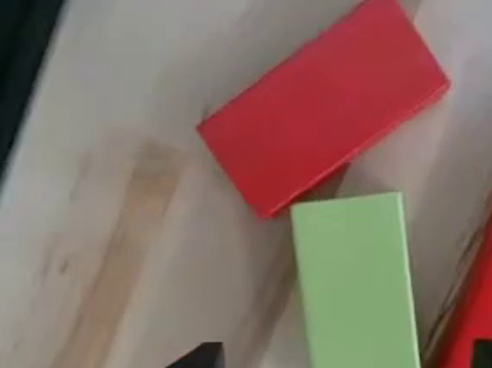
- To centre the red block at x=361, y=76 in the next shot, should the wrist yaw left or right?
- right
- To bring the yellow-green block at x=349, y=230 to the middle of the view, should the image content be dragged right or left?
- left
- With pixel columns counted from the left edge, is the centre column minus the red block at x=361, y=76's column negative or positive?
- negative
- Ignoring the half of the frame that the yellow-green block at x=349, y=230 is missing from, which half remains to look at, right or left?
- right
